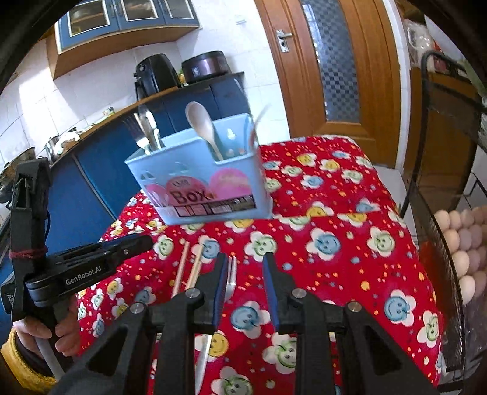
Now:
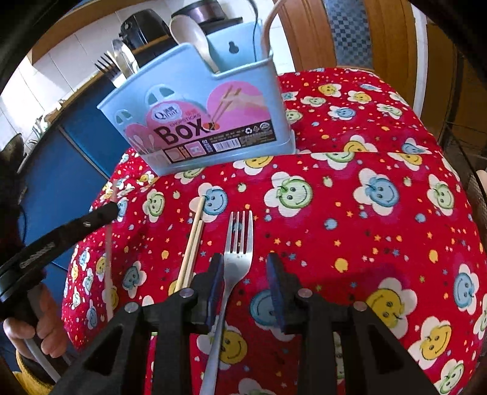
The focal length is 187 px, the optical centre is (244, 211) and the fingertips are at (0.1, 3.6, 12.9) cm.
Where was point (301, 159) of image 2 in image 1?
[272, 223]
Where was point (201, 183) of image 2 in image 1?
[201, 235]
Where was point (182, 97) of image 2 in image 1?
[193, 175]
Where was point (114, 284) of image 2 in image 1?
[126, 302]
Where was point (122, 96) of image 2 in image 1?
[148, 162]
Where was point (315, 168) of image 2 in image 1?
[281, 229]
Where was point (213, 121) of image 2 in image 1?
[213, 192]
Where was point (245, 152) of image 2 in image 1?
[234, 215]
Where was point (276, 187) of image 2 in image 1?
[253, 242]
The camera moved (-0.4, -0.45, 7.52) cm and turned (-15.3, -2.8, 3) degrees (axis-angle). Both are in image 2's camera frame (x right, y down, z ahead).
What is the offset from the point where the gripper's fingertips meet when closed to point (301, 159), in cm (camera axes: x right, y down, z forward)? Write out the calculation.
In image 1: (272, 223)
Lens distortion: too large to triangulate
Estimated depth ≈ 15.2 cm
Right of the camera ≈ 5.0 cm
Down from the camera ≈ -4.4 cm
Offset = (right, down, depth) − fingertips = (5.0, -4.4, 15.2) − (0.1, 3.6, 12.9) = (4.9, -8.0, 2.3) cm
Would closing now pinch that exact spot? no
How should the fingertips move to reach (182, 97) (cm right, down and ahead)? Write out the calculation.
In image 1: (193, 175)
Lens distortion: too large to triangulate
Estimated depth ≈ 12.9 cm
Right of the camera ≈ -5.2 cm
Down from the camera ≈ -9.5 cm
Offset = (right, down, depth) − fingertips = (-5.2, -9.5, 12.9) − (0.1, 3.6, 12.9) = (-5.3, -13.1, 0.0) cm
Would closing now pinch that exact spot? no
